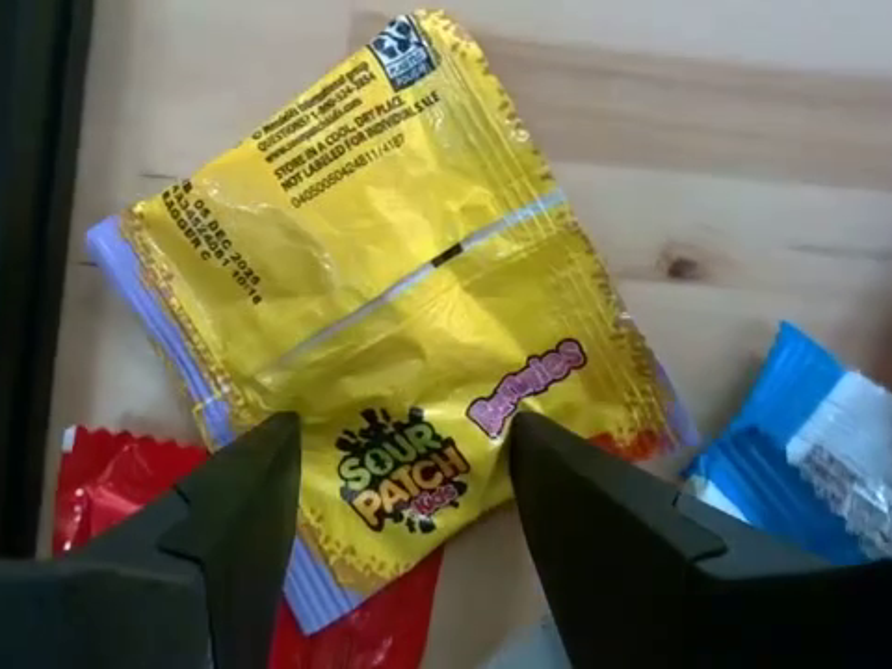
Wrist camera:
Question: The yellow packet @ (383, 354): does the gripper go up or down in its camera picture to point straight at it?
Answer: Up.

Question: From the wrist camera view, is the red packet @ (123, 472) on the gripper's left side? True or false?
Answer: True.

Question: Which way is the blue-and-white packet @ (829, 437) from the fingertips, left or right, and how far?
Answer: 0.066 metres right.

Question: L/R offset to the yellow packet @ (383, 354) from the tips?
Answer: 0.006 metres left.

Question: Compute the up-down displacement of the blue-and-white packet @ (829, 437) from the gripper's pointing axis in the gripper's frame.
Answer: 0.008 metres up.

